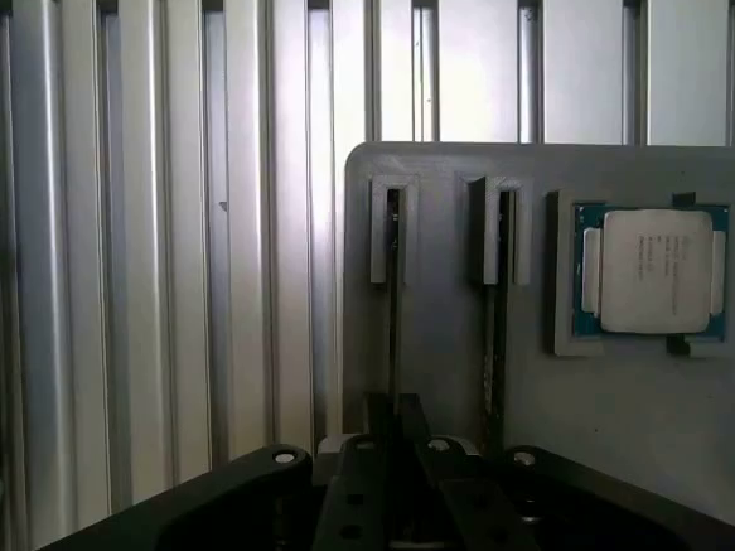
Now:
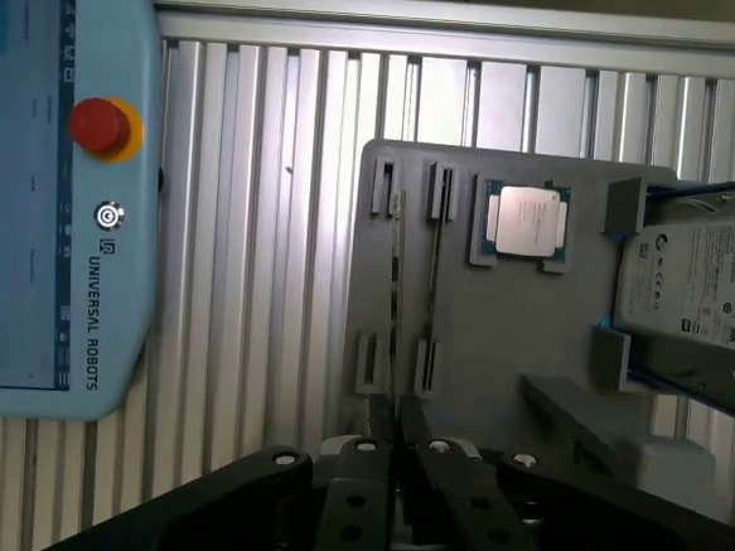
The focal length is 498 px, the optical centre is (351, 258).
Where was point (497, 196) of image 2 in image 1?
[597, 229]
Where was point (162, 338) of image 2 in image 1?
[30, 510]
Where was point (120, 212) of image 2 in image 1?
out of view
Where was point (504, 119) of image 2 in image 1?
[588, 85]
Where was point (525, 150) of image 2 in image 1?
[629, 138]
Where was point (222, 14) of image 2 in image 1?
out of view
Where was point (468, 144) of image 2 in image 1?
[527, 135]
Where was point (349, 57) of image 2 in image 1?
[311, 2]
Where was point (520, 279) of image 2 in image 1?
[640, 369]
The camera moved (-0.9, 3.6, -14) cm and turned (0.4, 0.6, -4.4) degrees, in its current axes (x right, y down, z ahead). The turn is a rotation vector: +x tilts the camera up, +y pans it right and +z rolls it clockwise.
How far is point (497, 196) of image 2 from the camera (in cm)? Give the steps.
In image 1: (597, 229)
Lens distortion: small
With the camera's turn undone = (597, 229) rotated by (-0.4, -0.6, 4.4) degrees = (592, 251)
Shift in x = 592 − 497 = 95 px
Pixels from centre = 592 − 351 = 241 px
Depth = (focal length × move right − pixels from centre × move ahead) / shift = (498 × (-0.9) − 241 × (-14)) / 95 = (-448.2 − (-3374)) / 95 = 2925.8 / 95 = 30.8 cm
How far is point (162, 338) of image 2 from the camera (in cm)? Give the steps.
In image 1: (30, 510)
Lens distortion: small
With the camera's turn undone = (30, 510) rotated by (-0.4, -0.6, 4.4) degrees = (3, 490)
Shift in x = 3 − 162 = -159 px
Pixels from centre = 3 − 351 = -348 px
Depth = (focal length × move right − pixels from centre × move ahead) / shift = (498 × (-0.9) − (-348) × (-14)) / (-159) = (-448.2 − 4872) / (-159) = -5320.2 / (-159) = 33.5 cm
